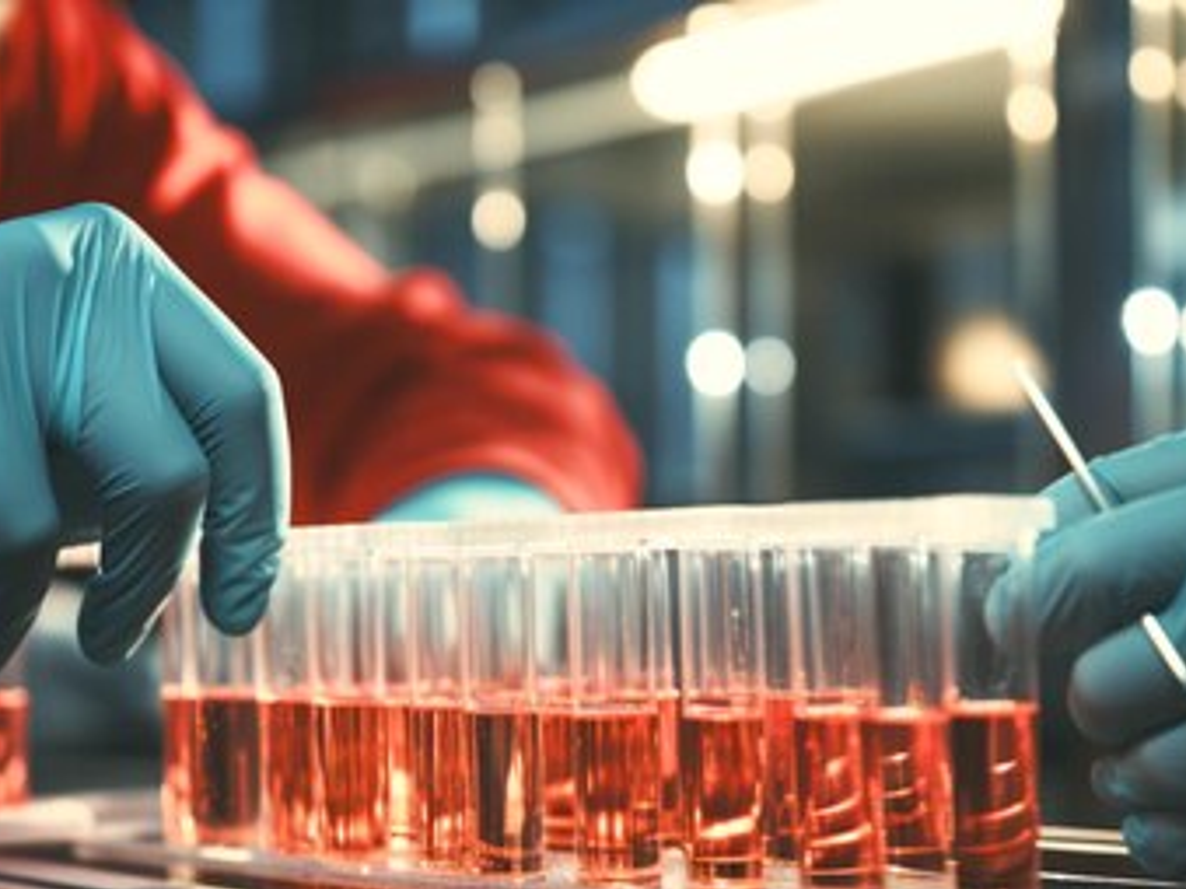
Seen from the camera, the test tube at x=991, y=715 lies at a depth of 59.2 cm.
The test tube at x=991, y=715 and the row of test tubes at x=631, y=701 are 8.6 cm apart.
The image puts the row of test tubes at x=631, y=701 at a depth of 62.1 cm.
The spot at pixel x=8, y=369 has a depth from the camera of 60.1 cm.
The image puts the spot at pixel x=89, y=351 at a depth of 60.9 cm.
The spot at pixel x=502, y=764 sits 62.9 cm from the camera.
